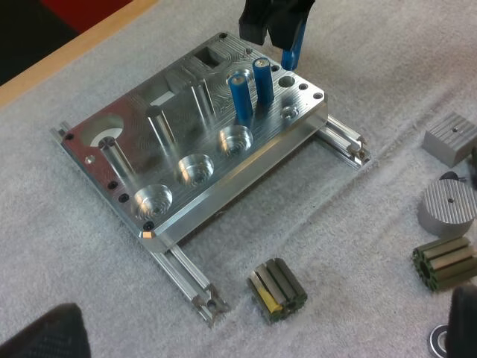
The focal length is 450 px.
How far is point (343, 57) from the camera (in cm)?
57.2
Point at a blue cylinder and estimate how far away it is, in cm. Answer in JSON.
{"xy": [262, 71], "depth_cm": 44.1}
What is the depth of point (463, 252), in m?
0.376
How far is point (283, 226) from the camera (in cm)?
44.9
